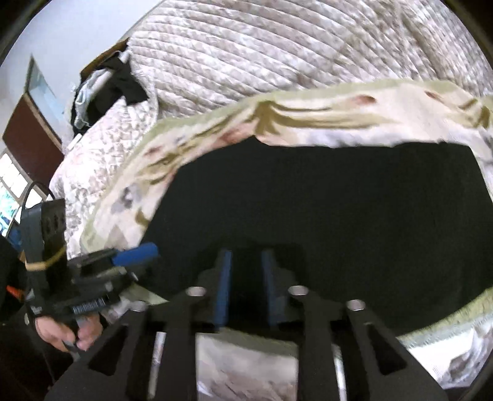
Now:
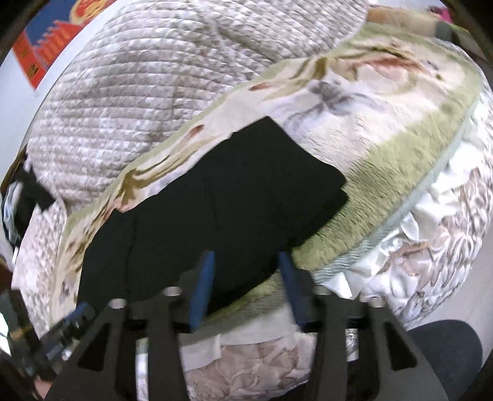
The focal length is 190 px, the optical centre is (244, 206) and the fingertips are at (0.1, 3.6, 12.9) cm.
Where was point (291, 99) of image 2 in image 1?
[469, 135]
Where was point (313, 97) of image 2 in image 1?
[486, 149]
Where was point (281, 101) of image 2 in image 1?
[462, 131]
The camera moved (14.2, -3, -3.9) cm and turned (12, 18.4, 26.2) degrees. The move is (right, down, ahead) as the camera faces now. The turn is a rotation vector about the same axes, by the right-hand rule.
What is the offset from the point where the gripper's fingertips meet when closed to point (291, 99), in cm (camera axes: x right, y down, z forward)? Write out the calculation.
Match in image 1: (469, 135)
Lens distortion: too large to triangulate
Depth by eye ≈ 27.3 cm
Right of the camera ≈ 7.7 cm
Down from the camera ≈ -17.7 cm
From the fingertips = (right, down, depth) - fingertips = (7.7, -17.7, 27.3) - (0.1, 3.6, 12.9) = (7.6, -21.3, 14.4) cm
Would closing now pinch that exact spot? no
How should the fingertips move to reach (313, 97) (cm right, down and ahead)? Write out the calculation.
Match in image 1: (486, 149)
Lens distortion: too large to triangulate
Depth by eye ≈ 24.6 cm
Right of the camera ≈ 10.6 cm
Down from the camera ≈ -16.9 cm
From the fingertips = (right, down, depth) - fingertips = (10.6, -16.9, 24.6) - (0.1, 3.6, 12.9) = (10.5, -20.5, 11.7) cm
Would closing now pinch that exact spot? no
